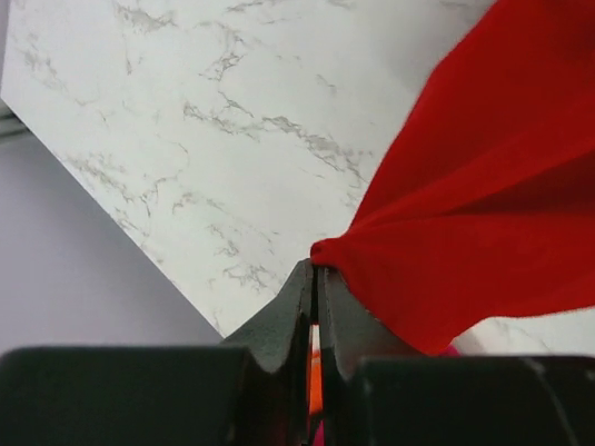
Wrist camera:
**Depth reading at the spot at pixel (202, 357)? (Unit: m) Tell me briefly.**
The spot at pixel (202, 357) sits 0.034 m from the camera.

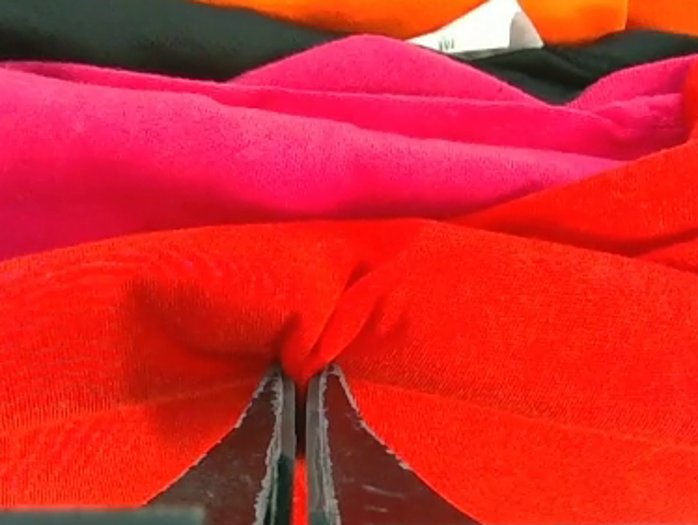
**Depth reading at the spot at pixel (551, 23)? (Unit: m) Tell me briefly.**
The spot at pixel (551, 23) sits 0.184 m from the camera.

